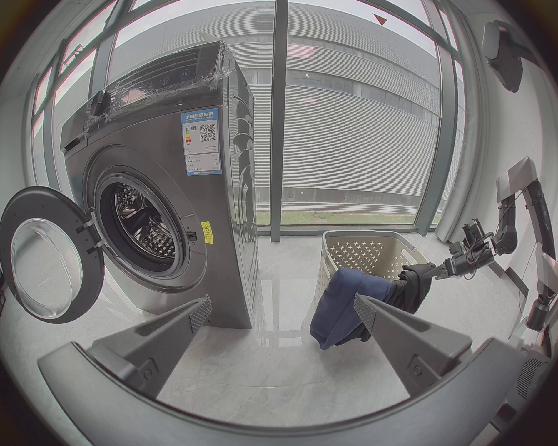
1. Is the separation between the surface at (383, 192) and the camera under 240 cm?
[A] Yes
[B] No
[A] Yes
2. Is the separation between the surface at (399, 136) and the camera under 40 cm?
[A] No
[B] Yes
[A] No
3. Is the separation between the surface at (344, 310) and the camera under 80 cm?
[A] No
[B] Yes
[B] Yes
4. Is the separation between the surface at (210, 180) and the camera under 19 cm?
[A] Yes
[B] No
[B] No
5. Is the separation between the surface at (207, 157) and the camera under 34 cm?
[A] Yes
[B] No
[A] Yes
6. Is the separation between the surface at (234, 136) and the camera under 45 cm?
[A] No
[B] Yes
[B] Yes
